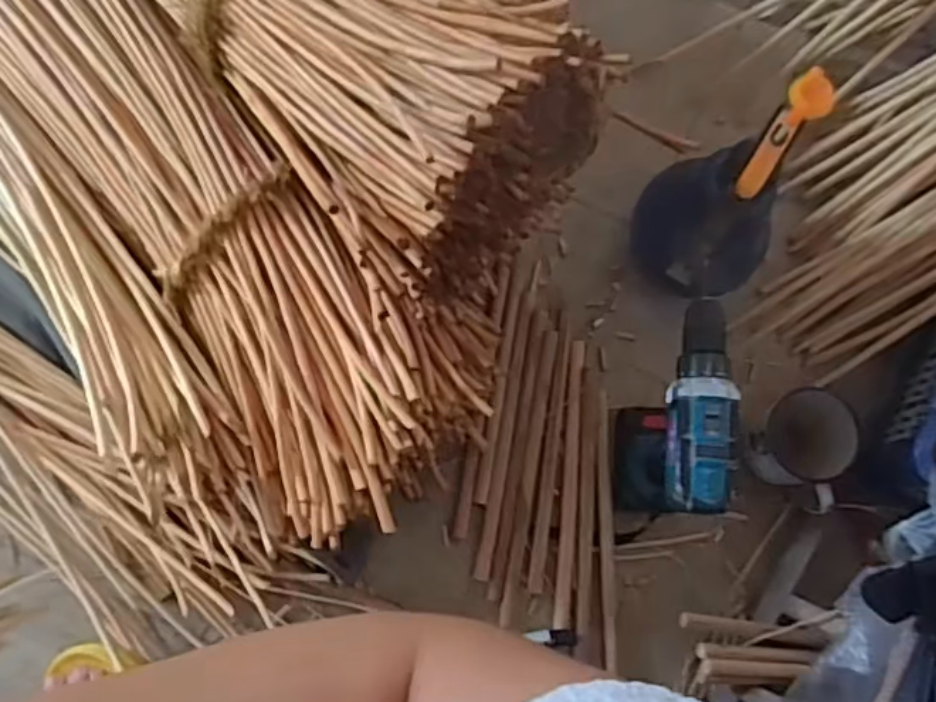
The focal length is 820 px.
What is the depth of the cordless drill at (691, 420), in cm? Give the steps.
Edges: (695, 300), (695, 515)
Physical size ≈ 20.5 cm
Apparent size = 515 − 300 = 215 px
Distance from the camera = focal length × physical size / apparent size = 820 × 20.5 / 215 = 78.2 cm
